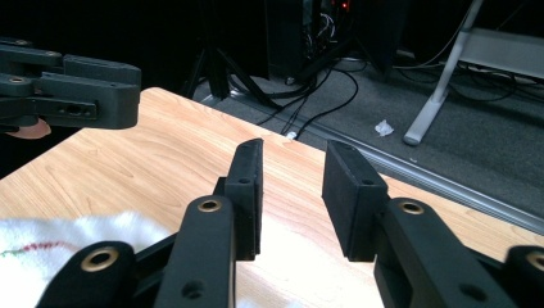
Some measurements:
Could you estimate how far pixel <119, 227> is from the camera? 33.9 centimetres
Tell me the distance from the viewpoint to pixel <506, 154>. 116.6 centimetres
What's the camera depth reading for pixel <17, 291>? 28.6 centimetres
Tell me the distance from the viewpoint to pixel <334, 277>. 27.8 centimetres
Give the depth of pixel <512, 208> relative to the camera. 99.1 centimetres
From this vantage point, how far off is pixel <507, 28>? 129.5 centimetres
